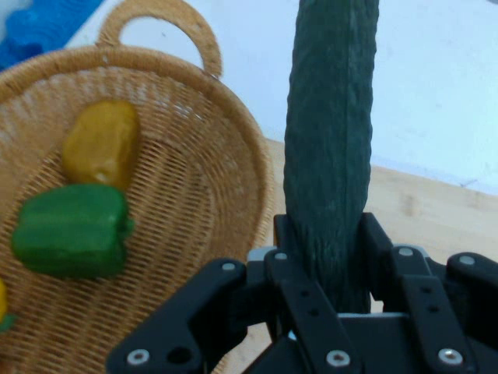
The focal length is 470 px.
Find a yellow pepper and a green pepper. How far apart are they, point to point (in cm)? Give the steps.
Yellow pepper: pixel (101, 149), depth: about 38.3 cm
Green pepper: pixel (73, 229), depth: about 33.9 cm
Gap across the image: about 6.1 cm
Depth gap = 38.3 - 33.9 = 4.4 cm
Distance = sqrt(gap across the image^2 + depth gap^2) = sqrt(6.1^2 + 4.4^2) = 7.5 cm
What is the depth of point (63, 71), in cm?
40.9
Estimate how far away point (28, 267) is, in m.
0.353
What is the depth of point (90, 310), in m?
0.378
